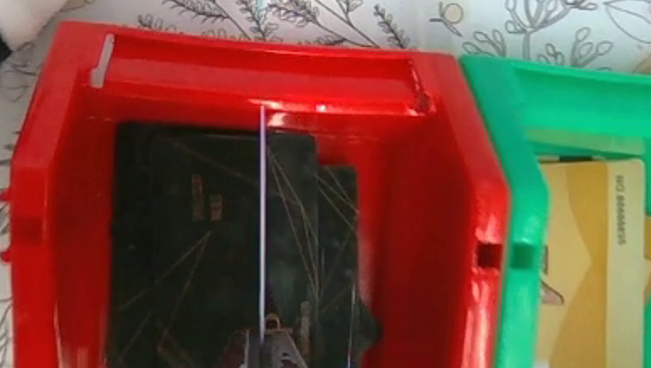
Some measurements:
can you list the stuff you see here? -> a red bin, a green bin, some dark cards, a yellow card, a thin card seen edge-on and part of a gripper.
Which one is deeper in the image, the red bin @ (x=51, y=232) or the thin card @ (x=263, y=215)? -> The thin card
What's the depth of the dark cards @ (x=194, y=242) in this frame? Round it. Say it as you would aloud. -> Nine inches
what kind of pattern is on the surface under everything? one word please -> floral
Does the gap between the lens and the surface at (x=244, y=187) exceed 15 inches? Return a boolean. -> False
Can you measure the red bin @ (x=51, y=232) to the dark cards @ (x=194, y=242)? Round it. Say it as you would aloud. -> Three inches
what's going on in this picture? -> a gripper is holding a thin card edge-on over a red bin with dark cards in it, next to a green bin with a yellow card.
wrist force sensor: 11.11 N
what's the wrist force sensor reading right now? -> 11.11 N
